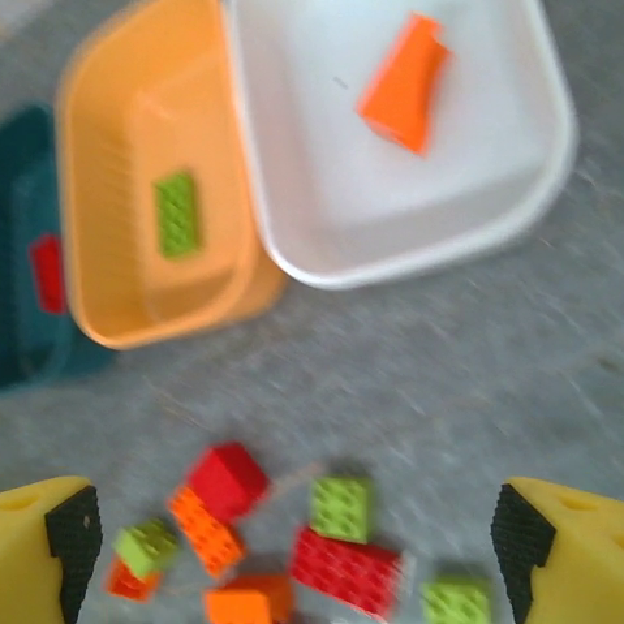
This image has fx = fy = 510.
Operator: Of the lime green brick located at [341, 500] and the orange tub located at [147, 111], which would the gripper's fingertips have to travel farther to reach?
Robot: orange tub
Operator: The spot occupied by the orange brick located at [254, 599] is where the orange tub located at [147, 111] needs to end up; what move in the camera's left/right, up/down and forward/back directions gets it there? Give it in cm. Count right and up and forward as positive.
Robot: [+10.1, -34.5, -12.9]
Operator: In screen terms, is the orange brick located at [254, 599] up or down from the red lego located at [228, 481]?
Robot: down
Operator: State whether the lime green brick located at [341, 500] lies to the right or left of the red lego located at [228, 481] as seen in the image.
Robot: right
